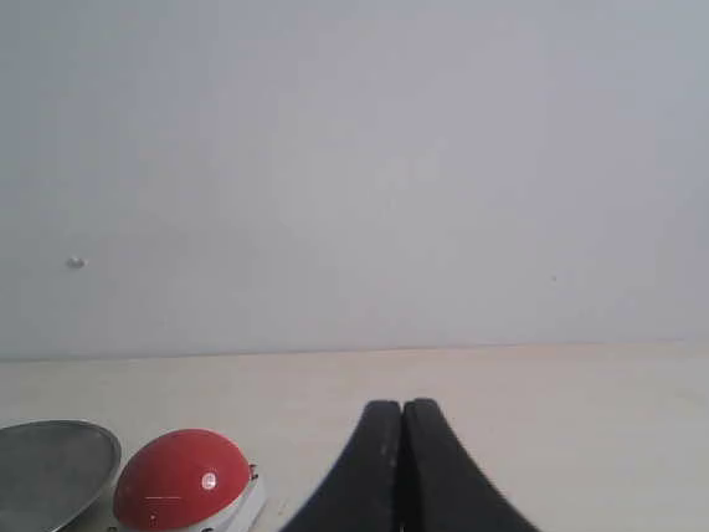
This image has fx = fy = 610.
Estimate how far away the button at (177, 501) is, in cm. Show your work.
Physical span ~ 10.0 cm
Edge pixels: (113, 497), (263, 507)
Span in the image = sqrt((263 - 113)**2 + (507 - 497)**2) = 150 px
Distance from the camera = focal length * physical span / span in the image = 610 * 10.0 / 150 = 40.7 cm
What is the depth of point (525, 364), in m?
0.651
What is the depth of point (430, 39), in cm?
59.7
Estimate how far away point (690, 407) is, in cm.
55.4
